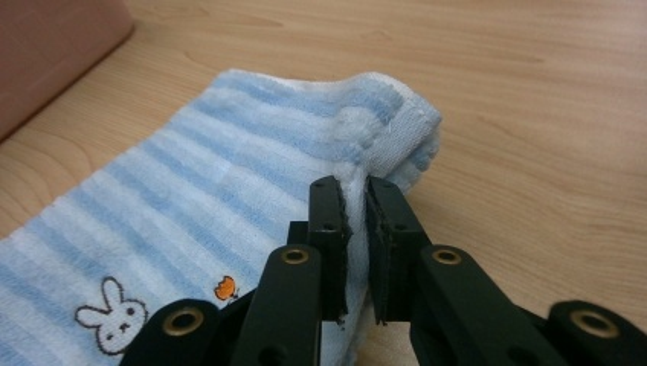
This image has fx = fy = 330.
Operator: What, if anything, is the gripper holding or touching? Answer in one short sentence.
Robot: The gripper is pinching a fold of a soft, striped cloth between its black jaws.
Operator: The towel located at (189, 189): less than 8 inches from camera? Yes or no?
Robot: Yes.
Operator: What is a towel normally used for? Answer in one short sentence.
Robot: A towel is normally used for drying things, such as hands or skin.
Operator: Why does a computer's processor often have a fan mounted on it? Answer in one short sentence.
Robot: The fan moves heat away from the processor so that it doesn't overheat.
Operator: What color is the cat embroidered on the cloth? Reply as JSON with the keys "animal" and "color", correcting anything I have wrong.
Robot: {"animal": "rabbit, not a cat", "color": "white with a dark outline"}
